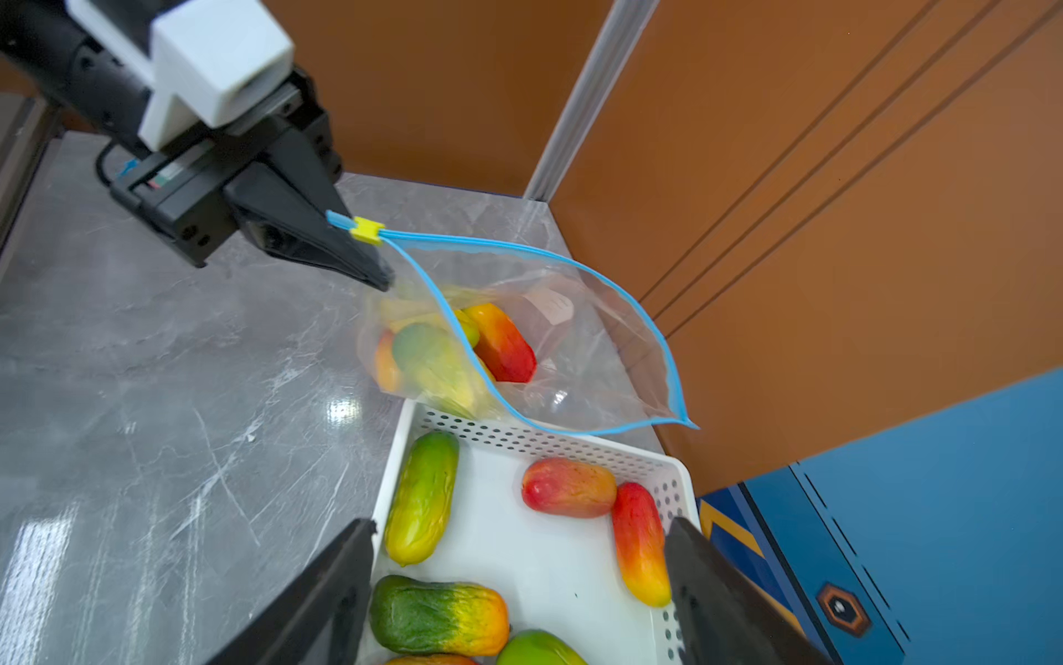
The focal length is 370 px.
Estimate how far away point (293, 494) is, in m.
0.348
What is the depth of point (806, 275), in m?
0.415
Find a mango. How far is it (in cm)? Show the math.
Location: (570, 488)
Opposite edges: (522, 481), (616, 494)
Size in the image = √((616 − 522)² + (494 − 481)²) = 95 px
True size ≈ 11.3 cm
Depth = focal length × true size / size in the image = 370 × 11.3 / 95 = 44.0 cm
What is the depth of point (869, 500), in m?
0.377
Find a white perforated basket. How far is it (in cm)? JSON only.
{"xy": [544, 559], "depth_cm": 40.5}
